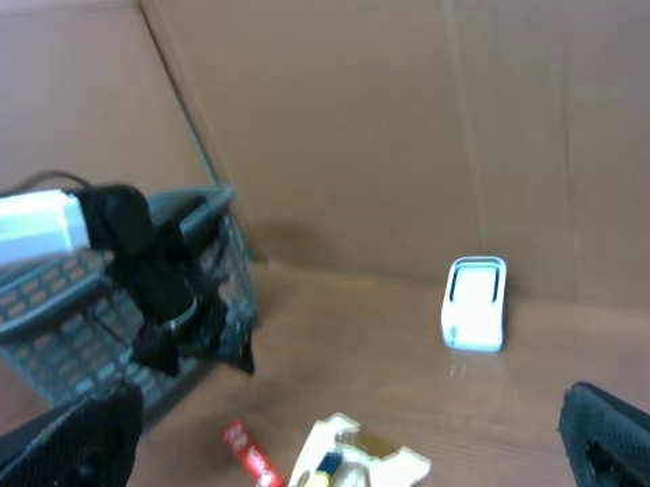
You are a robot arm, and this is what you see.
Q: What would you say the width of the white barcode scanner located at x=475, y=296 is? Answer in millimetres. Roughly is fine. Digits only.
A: 91
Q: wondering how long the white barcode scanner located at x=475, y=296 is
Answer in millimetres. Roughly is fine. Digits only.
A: 151
